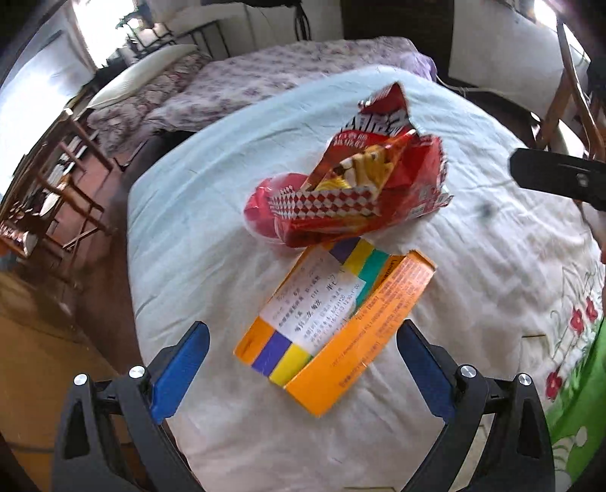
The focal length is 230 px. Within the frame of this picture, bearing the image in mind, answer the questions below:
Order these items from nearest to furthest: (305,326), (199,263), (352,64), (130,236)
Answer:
1. (305,326)
2. (199,263)
3. (130,236)
4. (352,64)

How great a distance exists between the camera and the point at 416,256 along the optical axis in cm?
11.7

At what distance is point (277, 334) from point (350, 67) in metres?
0.93

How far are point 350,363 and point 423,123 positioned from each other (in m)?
0.24

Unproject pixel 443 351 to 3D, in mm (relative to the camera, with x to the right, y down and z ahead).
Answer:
(55, 37, 75)

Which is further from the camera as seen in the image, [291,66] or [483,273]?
[291,66]

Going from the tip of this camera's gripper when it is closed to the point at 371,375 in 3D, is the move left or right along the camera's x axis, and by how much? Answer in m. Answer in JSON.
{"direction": "right", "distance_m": 0.039}

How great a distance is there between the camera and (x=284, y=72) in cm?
76.1

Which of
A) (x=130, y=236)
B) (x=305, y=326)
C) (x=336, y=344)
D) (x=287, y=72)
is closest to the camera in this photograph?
(x=336, y=344)

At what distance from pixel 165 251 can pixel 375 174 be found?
17.6cm

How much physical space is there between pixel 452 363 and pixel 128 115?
134.6 centimetres

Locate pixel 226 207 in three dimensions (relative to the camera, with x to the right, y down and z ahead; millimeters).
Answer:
(-62, -41, 183)

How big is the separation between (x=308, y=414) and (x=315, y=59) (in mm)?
1152

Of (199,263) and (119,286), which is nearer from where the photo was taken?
(199,263)

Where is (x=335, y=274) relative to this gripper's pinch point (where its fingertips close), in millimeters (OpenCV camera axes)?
(19, -25, 3)

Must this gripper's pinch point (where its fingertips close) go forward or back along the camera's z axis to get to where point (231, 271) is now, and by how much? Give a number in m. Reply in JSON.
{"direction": "forward", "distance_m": 0.028}

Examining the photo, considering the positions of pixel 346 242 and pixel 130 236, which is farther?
pixel 130 236

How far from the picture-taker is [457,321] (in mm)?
118

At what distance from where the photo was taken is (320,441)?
10.4 centimetres

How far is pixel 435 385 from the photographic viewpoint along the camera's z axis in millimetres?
66

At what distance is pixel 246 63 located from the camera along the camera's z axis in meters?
0.92

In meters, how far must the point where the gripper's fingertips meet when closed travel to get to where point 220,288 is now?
0.06

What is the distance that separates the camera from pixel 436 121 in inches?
7.68

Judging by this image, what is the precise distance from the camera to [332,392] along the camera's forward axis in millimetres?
89

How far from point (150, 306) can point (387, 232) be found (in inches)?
7.50

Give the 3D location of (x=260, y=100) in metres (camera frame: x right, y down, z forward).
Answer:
(-0.136, -0.504, 0.617)

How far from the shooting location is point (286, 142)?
20.5cm
